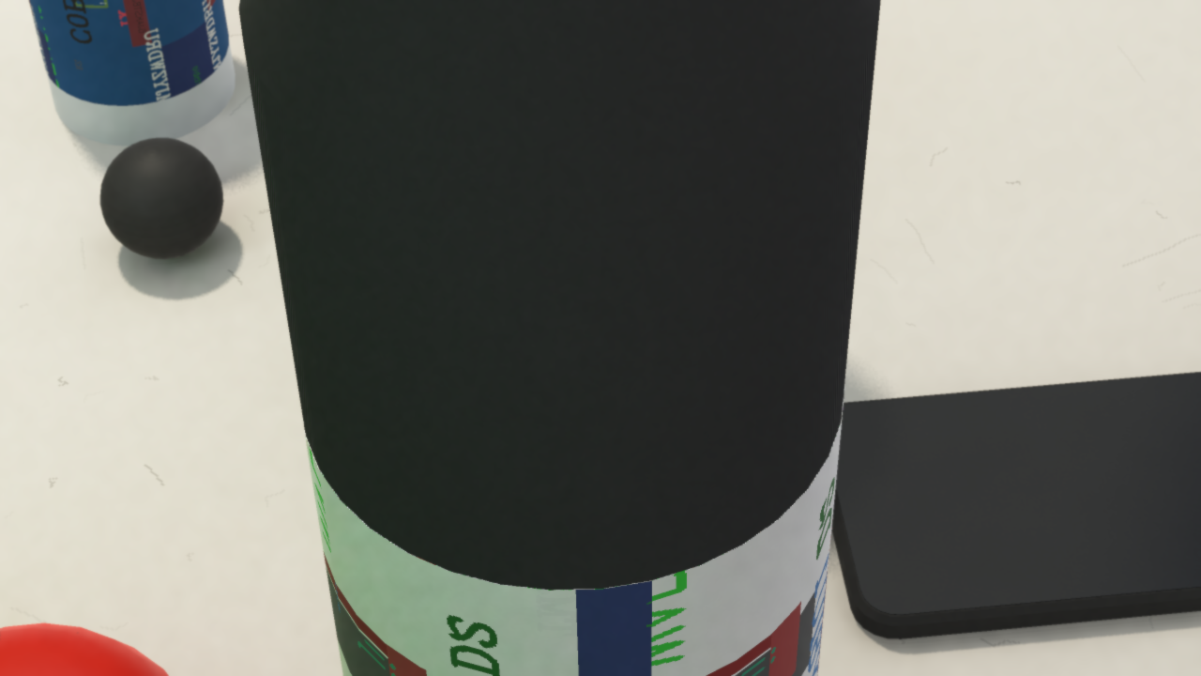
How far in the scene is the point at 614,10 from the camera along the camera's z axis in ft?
0.870

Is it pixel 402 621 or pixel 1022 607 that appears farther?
pixel 1022 607

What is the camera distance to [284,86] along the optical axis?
0.284 m

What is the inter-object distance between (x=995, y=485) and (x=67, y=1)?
0.285 metres

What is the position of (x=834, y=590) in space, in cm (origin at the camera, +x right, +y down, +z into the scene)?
(5.6, 6.0, 52.2)

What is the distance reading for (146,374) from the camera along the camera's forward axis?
576 mm

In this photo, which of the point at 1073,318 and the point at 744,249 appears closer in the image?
the point at 744,249

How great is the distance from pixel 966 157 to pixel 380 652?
326 millimetres

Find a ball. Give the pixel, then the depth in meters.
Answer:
[161,198], 0.584 meters

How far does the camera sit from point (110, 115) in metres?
0.634

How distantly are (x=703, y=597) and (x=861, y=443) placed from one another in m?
0.215

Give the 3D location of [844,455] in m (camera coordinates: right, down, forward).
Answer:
(0.060, 0.029, 0.541)

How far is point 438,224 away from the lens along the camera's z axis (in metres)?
0.278

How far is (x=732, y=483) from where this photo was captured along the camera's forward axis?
0.320 metres

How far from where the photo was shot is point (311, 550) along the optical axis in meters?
0.533

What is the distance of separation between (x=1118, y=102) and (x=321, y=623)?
0.954 feet

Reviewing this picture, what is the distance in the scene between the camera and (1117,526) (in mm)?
524

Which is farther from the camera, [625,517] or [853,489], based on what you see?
[853,489]
